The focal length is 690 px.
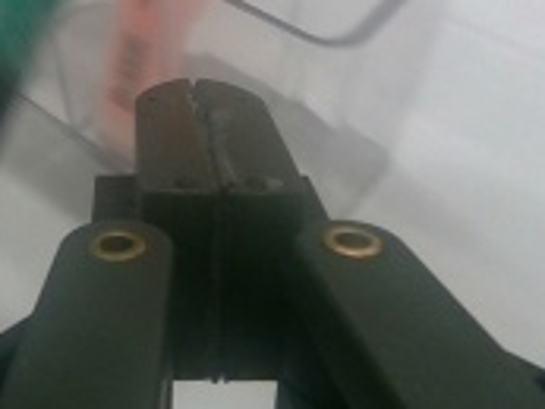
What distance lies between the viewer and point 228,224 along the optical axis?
0.083 m

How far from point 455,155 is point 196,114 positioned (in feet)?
0.464

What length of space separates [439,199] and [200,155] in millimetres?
139

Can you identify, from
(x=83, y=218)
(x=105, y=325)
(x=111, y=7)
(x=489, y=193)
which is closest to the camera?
(x=105, y=325)

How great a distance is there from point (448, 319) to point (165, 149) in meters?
0.042

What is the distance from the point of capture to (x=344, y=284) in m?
0.071

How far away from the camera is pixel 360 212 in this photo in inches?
8.33

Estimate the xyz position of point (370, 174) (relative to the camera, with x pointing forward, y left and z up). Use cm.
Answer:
(21.9, -2.9, 1.0)

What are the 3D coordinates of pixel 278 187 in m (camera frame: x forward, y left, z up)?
(0.085, 0.000, 0.002)

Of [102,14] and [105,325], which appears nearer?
[105,325]

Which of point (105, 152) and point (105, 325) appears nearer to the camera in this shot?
point (105, 325)

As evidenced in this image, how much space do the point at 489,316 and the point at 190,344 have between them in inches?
5.08

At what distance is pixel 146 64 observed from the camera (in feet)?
0.529

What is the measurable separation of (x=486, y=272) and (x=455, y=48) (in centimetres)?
9.1

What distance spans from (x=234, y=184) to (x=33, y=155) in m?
0.144

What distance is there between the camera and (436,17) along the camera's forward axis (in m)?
0.268

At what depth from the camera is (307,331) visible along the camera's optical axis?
8.1 centimetres

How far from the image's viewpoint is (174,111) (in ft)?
0.344

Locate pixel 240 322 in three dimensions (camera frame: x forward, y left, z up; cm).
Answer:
(8.7, 0.4, -1.4)

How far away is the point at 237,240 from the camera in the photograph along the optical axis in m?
0.084

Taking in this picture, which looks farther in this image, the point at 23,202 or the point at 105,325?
the point at 23,202

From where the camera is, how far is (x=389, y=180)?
220mm

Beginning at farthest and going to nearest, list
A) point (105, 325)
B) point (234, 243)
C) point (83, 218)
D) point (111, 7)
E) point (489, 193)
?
point (489, 193), point (83, 218), point (111, 7), point (234, 243), point (105, 325)
